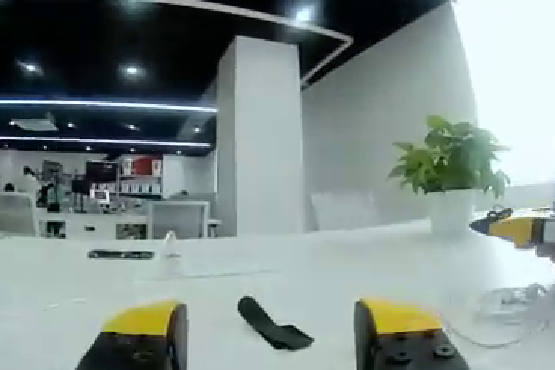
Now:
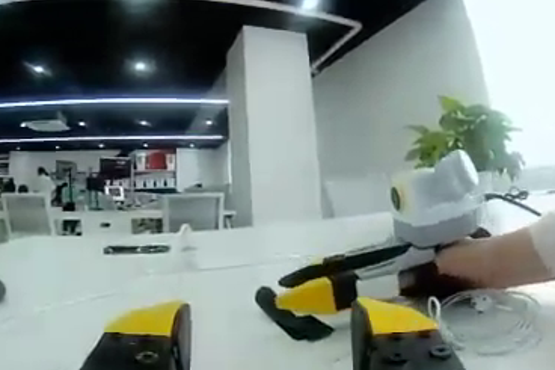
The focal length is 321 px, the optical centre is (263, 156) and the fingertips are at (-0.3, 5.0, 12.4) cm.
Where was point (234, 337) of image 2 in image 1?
[220, 344]
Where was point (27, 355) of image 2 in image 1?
[15, 355]
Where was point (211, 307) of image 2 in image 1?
[197, 314]
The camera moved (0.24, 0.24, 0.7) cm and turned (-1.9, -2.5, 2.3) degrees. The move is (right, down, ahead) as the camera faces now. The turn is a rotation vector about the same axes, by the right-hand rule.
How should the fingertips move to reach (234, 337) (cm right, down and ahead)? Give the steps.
In image 1: (220, 344)
Lens distortion: too large to triangulate
Depth: about 22.6 cm
Right of the camera: about -2.3 cm
Down from the camera: about 14.4 cm
Offset = (right, down, depth) - fingertips = (-2.3, 14.4, 22.6) - (-0.3, 5.0, 12.4) = (-2.0, 9.4, 10.2) cm
Would the fingertips close on that exact spot? no
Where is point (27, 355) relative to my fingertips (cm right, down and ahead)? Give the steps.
In image 1: (15, 355)
Lens distortion: too large to triangulate
Depth: about 15.2 cm
Right of the camera: about -17.4 cm
Down from the camera: about 14.7 cm
Offset = (right, down, depth) - fingertips = (-17.4, 14.7, 15.2) - (-0.3, 5.0, 12.4) = (-17.1, 9.7, 2.8) cm
Would the fingertips close on that exact spot? no
